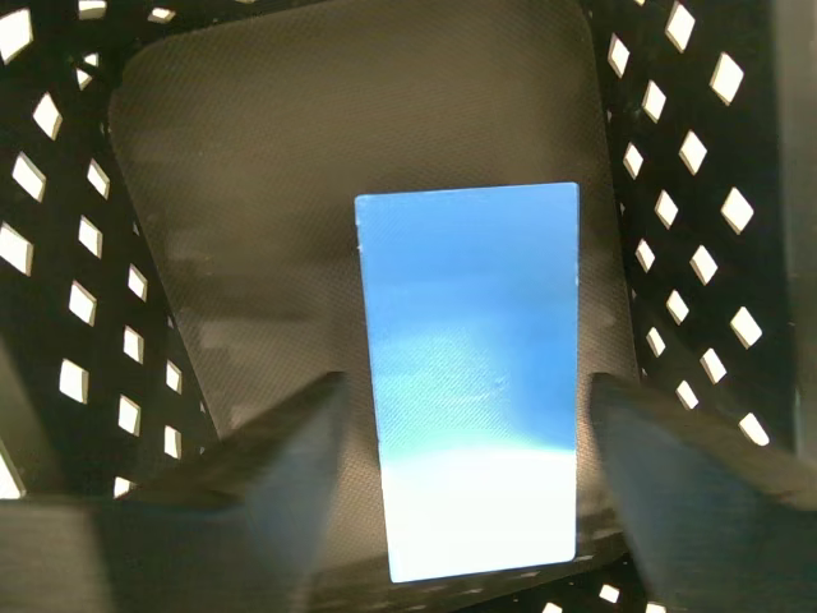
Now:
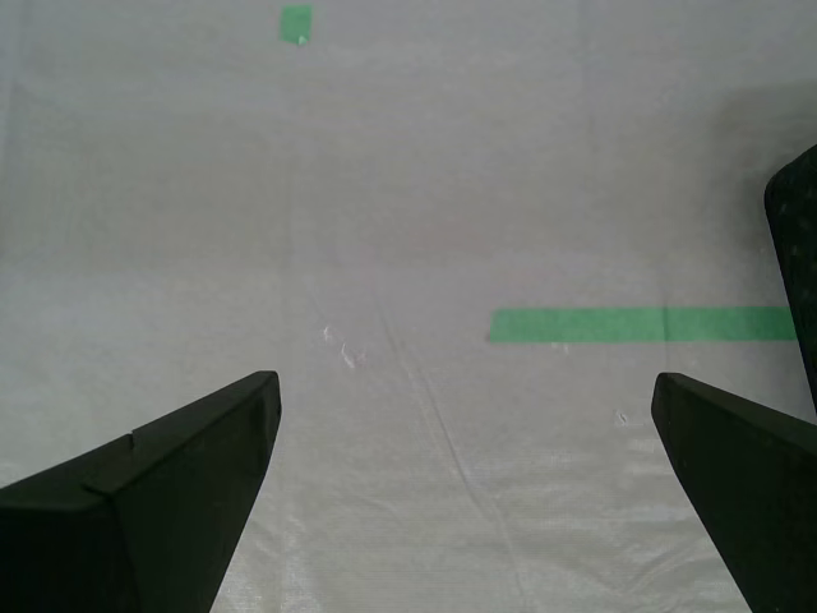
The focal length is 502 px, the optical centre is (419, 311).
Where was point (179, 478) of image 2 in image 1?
on the gripper
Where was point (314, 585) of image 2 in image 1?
out of view
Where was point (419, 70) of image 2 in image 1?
out of view
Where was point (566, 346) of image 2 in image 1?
out of view
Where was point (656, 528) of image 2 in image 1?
out of view
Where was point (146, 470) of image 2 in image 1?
on the gripper
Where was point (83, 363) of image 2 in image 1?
out of view
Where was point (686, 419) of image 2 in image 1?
on the gripper
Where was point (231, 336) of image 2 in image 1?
out of view
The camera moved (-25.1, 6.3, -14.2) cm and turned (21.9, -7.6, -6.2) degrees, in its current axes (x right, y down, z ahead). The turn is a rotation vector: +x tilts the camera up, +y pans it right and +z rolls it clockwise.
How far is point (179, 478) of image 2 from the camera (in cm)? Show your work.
Match in image 1: it moves with the camera, so can't triangulate
Estimated depth: about 7.0 cm
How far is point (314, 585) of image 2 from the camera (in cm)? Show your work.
Match in image 1: out of view, so can't triangulate
Estimated depth: about 25.2 cm
